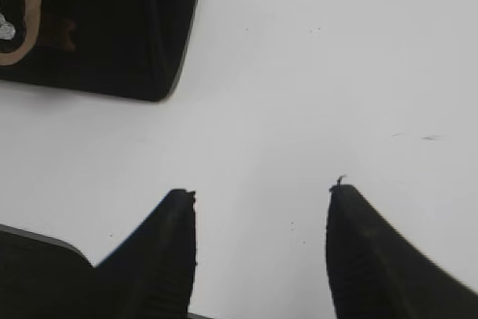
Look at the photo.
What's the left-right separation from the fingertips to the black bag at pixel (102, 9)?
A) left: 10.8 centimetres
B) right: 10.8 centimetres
A) left: 10.8 centimetres
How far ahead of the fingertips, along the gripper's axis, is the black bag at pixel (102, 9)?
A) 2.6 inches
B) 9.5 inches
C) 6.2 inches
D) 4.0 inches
B) 9.5 inches
